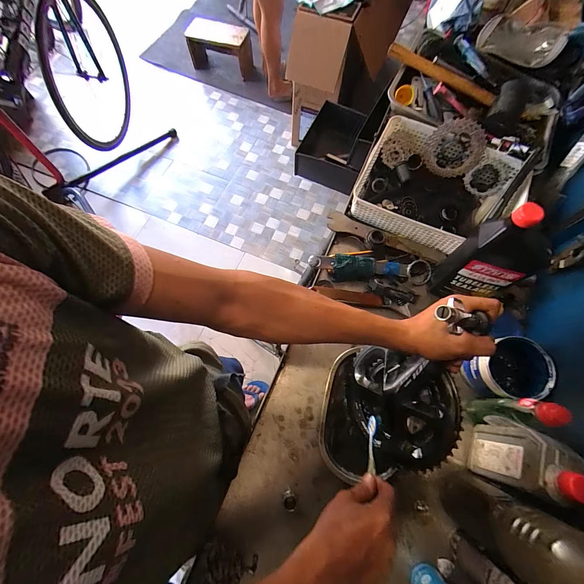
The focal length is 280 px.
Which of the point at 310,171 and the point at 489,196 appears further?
the point at 310,171

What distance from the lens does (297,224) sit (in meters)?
1.657

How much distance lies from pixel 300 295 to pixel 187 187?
163.4 centimetres

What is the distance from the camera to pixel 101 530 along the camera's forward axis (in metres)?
0.190

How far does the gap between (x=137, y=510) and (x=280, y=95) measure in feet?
7.736

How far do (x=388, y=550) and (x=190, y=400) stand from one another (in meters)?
0.290

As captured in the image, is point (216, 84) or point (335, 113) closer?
point (335, 113)

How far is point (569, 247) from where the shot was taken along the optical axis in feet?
1.715

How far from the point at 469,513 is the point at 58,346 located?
55.7cm

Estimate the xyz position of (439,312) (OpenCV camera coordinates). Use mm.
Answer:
(161, 22, 311)

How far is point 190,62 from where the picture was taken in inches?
83.34

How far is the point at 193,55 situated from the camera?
6.692 feet

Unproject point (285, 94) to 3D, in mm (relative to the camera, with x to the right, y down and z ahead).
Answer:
(-44, -1377, 1978)

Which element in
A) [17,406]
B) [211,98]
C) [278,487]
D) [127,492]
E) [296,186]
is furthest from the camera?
[211,98]

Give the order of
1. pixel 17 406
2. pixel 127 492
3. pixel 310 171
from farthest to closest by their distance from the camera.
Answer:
1. pixel 310 171
2. pixel 127 492
3. pixel 17 406

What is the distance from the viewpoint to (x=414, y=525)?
46.8cm

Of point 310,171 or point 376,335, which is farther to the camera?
point 310,171

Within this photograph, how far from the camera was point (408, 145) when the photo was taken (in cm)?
67.3

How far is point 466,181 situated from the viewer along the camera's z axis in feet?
2.201

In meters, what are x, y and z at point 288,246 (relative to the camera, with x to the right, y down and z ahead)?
(-0.019, -0.256, 1.609)

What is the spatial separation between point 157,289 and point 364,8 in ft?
5.214

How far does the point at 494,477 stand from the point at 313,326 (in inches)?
14.26

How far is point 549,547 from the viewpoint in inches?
10.97
